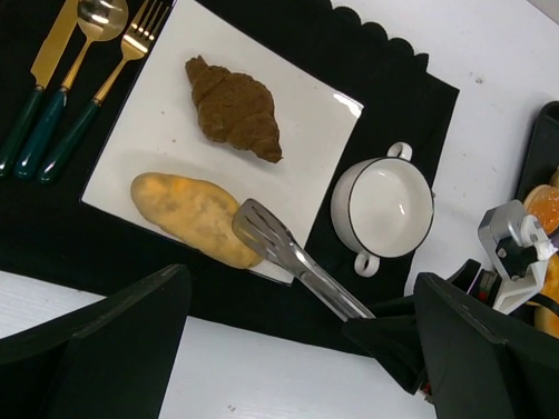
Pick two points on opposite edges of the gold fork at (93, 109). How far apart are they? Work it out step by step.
True size ≈ 19.1 cm
Opposite edges: (49, 182), (160, 2)
Size in pixels = sqrt((160 - 49)^2 + (182 - 2)^2) = 211 px
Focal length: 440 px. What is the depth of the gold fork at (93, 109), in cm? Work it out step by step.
Depth = focal length * true size / size in pixels = 440 * 19.1 / 211 = 39.8 cm
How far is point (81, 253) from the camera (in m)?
0.383
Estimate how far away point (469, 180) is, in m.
0.571
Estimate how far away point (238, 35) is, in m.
0.426
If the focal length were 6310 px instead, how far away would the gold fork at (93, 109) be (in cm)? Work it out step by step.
Depth = focal length * true size / size in pixels = 6310 * 19.1 / 211 = 571.2 cm
